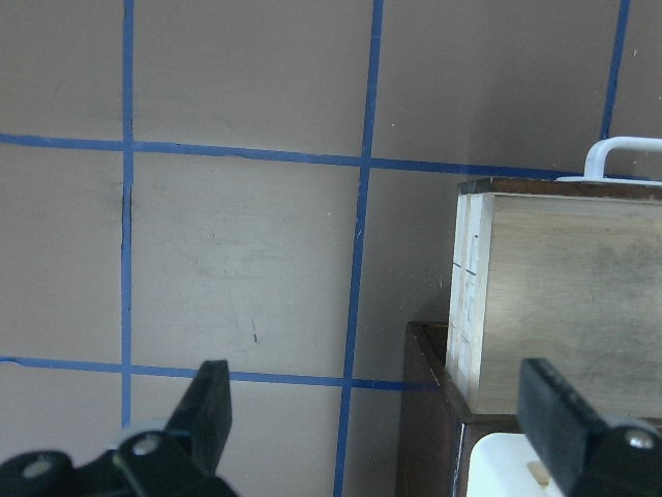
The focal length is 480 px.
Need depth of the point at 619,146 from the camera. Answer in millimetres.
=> 338 millimetres.
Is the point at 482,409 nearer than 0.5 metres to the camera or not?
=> Yes.
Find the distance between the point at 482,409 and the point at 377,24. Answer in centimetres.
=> 36.7 centimetres.
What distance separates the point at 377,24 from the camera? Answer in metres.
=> 0.472 metres.
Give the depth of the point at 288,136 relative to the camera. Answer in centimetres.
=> 48.8 centimetres.
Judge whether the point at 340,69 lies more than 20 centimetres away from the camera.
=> Yes.
